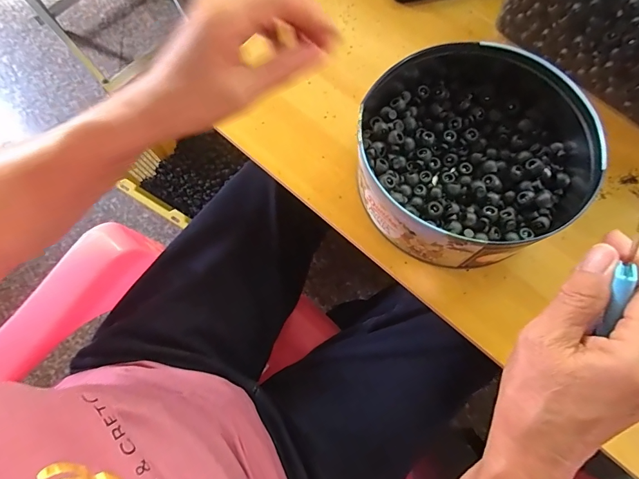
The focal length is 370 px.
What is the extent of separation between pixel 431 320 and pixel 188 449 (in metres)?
0.290

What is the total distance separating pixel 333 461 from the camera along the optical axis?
0.399 meters

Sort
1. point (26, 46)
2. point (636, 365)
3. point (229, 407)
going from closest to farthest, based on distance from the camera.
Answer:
point (636, 365)
point (229, 407)
point (26, 46)

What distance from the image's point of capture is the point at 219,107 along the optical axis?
0.826 ft

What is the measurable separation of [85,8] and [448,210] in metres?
1.308

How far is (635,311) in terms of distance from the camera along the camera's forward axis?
0.194m

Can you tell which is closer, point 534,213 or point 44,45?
point 534,213

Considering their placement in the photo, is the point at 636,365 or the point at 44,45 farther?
the point at 44,45

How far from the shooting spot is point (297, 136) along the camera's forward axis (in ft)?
1.300

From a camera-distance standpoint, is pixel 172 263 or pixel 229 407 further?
pixel 172 263

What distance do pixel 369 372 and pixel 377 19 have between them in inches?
16.17

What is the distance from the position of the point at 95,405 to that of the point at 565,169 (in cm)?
43.2

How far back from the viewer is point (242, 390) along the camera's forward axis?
0.422 metres

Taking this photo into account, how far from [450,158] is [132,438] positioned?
35.6 cm

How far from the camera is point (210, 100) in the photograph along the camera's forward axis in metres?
0.247

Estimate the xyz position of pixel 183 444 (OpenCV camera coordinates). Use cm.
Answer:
(-11.1, 16.7, 30.3)

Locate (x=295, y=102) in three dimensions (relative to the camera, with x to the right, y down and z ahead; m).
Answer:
(-0.025, -0.149, 0.403)

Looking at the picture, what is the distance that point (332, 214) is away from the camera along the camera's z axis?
0.373m

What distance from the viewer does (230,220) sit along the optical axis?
0.483 metres

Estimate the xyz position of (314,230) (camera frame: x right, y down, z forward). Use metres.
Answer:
(-0.008, -0.012, 0.534)

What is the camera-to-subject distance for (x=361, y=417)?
0.413 meters

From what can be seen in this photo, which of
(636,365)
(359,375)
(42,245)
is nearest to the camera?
(636,365)

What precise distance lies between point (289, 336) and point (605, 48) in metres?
0.529
